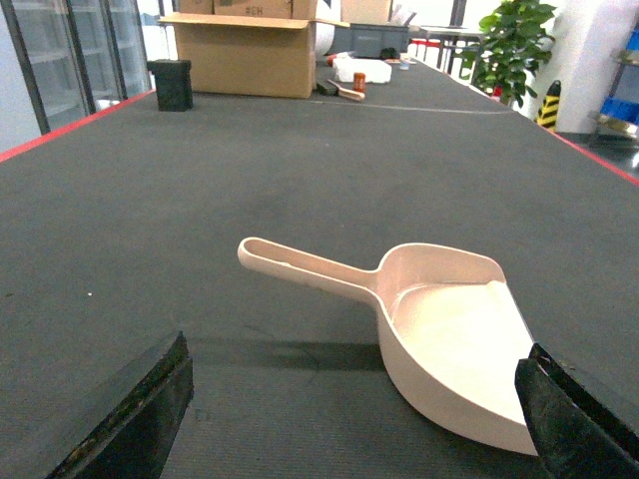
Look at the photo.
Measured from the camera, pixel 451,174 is 32.5 inches away.
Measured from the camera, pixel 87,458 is 2.5 inches away.
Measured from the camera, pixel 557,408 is 3.4 inches away.
